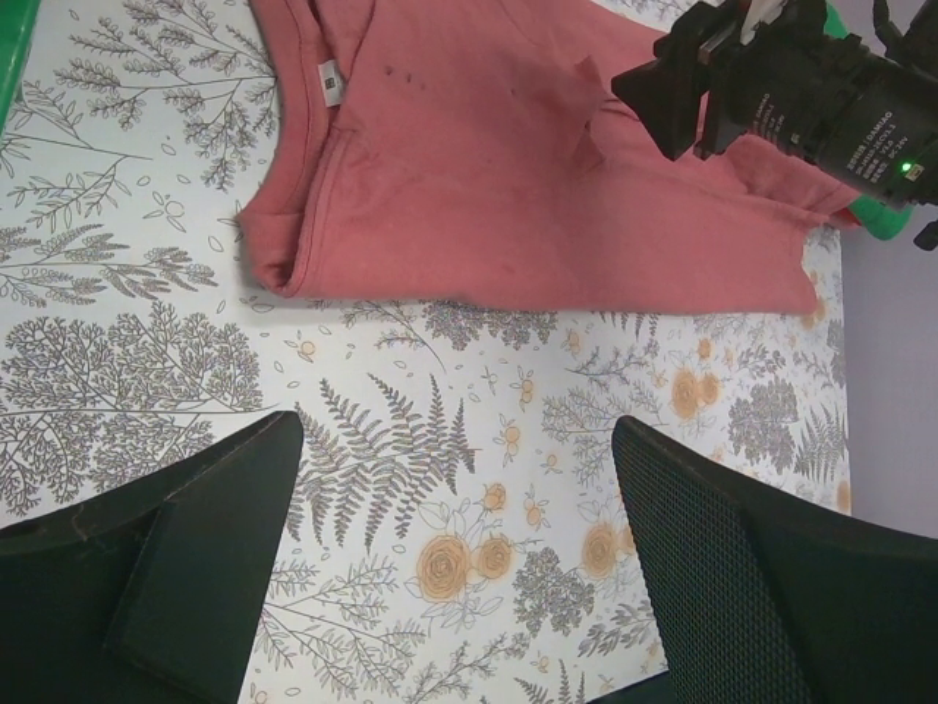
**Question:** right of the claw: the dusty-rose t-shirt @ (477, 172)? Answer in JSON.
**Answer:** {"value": true}

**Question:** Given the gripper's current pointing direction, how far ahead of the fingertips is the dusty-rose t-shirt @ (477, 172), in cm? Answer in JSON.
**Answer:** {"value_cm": 25.3}

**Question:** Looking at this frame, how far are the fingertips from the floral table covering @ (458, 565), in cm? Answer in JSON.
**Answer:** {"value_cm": 24.1}

